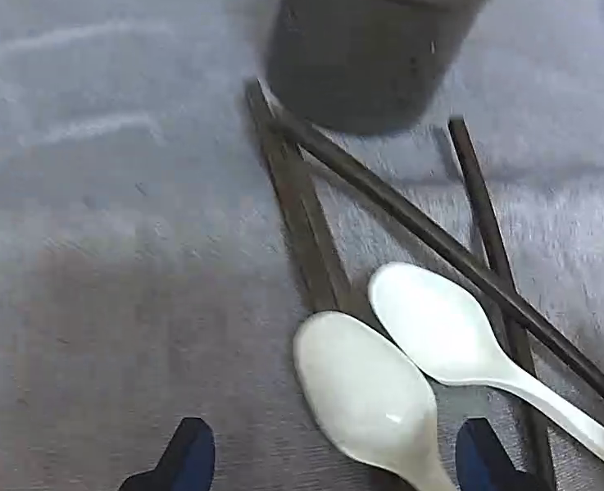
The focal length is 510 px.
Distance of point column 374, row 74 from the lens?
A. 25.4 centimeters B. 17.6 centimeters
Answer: B. 17.6 centimeters
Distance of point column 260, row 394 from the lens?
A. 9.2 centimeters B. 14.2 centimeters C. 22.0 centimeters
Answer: B. 14.2 centimeters
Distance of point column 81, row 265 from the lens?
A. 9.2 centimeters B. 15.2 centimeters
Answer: B. 15.2 centimeters
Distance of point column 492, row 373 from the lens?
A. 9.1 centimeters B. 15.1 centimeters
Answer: B. 15.1 centimeters
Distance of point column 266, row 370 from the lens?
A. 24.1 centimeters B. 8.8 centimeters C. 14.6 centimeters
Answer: C. 14.6 centimeters
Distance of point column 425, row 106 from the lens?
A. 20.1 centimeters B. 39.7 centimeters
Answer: A. 20.1 centimeters
